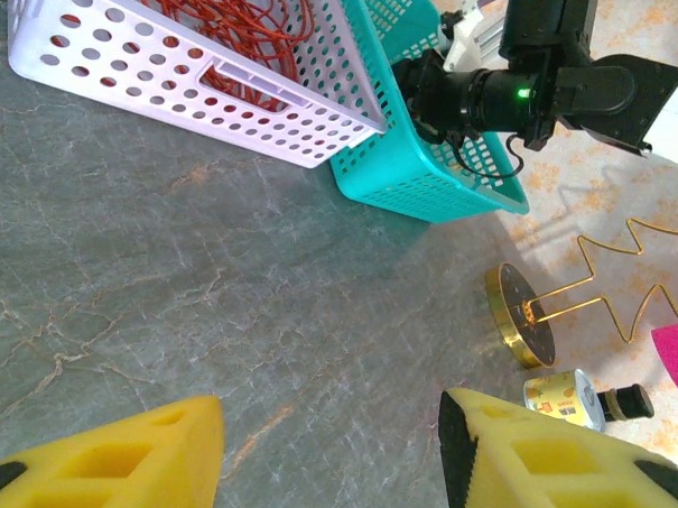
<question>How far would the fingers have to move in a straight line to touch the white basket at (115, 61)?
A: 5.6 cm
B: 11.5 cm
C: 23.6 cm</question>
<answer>C: 23.6 cm</answer>
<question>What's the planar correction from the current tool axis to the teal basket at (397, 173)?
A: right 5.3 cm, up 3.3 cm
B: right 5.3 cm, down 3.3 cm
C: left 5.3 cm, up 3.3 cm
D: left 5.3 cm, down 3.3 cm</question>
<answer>B: right 5.3 cm, down 3.3 cm</answer>
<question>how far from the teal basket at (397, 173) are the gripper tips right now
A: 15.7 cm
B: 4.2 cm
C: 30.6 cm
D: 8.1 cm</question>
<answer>C: 30.6 cm</answer>
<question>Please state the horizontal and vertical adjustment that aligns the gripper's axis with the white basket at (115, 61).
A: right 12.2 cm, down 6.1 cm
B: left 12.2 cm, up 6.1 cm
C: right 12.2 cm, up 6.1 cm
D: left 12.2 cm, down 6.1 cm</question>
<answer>B: left 12.2 cm, up 6.1 cm</answer>
